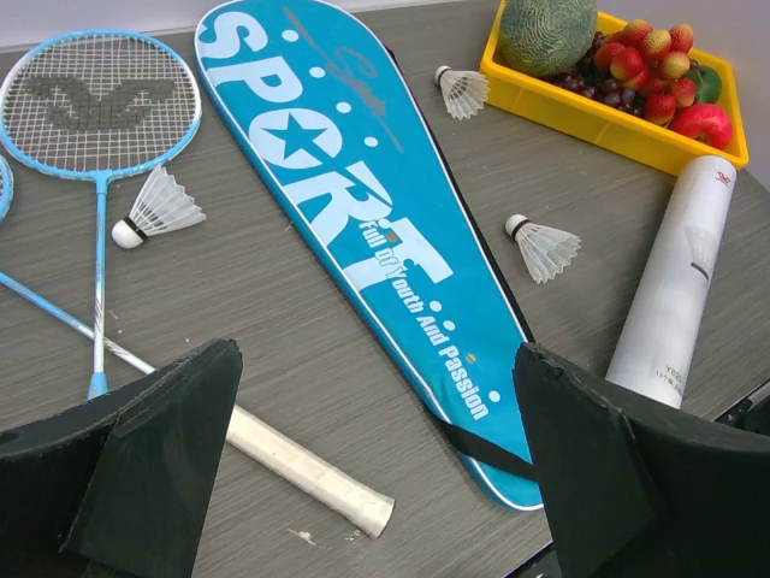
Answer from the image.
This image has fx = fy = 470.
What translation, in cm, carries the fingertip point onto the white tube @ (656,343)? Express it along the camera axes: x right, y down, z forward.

(25.2, 3.0, 28.3)

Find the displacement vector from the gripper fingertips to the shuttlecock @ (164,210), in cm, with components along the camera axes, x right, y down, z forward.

(-19.6, -9.2, 27.3)

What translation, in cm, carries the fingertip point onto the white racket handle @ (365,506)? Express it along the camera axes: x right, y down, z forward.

(-1.2, 14.0, 19.9)

